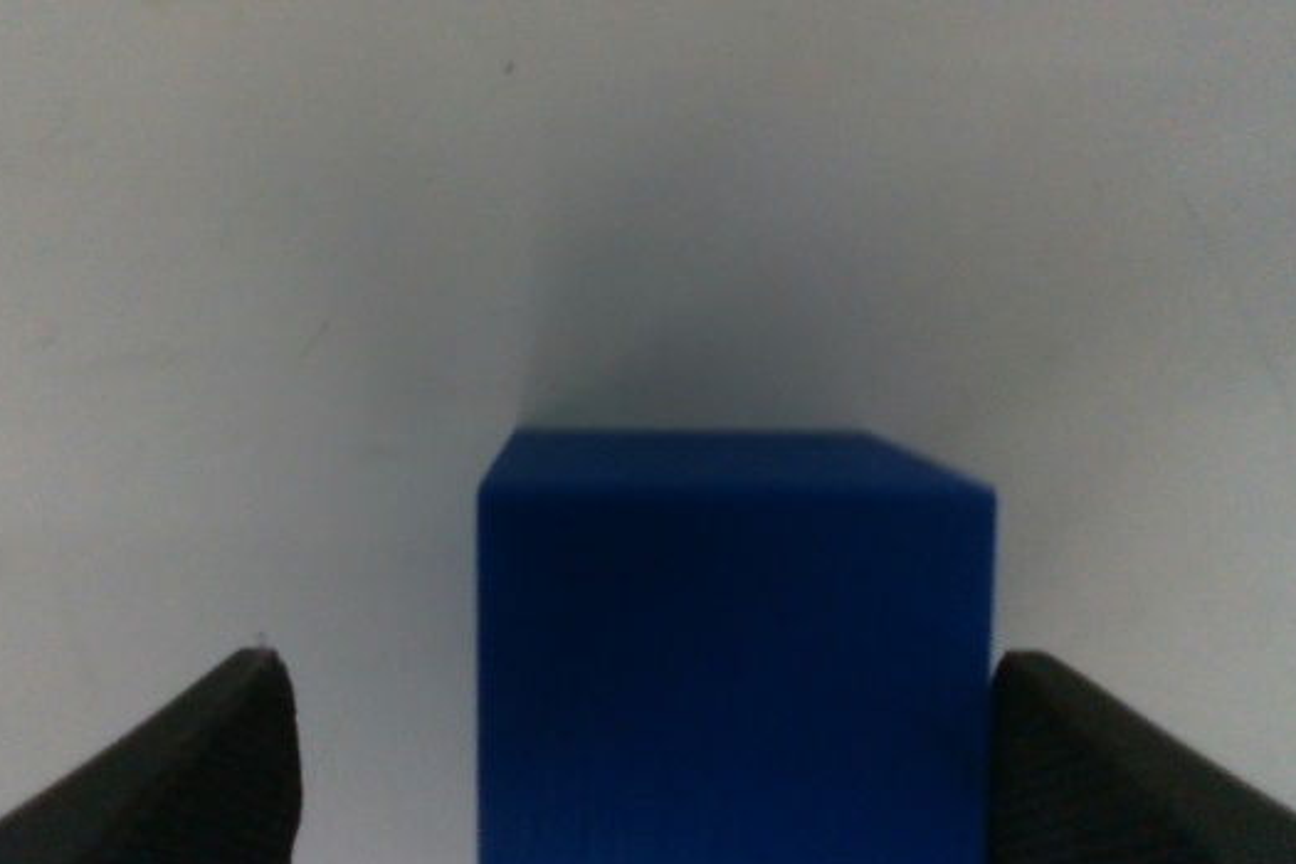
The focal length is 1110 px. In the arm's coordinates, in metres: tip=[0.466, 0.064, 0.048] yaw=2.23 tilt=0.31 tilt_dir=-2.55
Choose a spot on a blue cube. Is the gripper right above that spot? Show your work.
Blue cube: at (736, 576)
Where the gripper would land: (627, 751)
Offset right in the image ≈ 0.010 m
Offset up in the image ≈ 0.020 m
Image right, in the arm's axes = (cos(yaw), sin(yaw)) = (cos(2.23), sin(2.23)) = (-0.612, 0.790)
Image up, in the arm's axes = (-sin(yaw), cos(yaw)) = (-0.790, -0.612)
Move = offset right × image right + offset up × image up = 0.010 × (-0.612, 0.790) + 0.020 × (-0.790, -0.612) = (-0.022, -0.004) m
Target = tip + move = (0.466, 0.064) + (-0.022, -0.004) = (0.444, 0.060) m
Length of the move = √((-0.022)² + (-0.004)²) = 0.022 m
Lined up (within 0.02 m)? 0.022 ≥ 0.02, so no
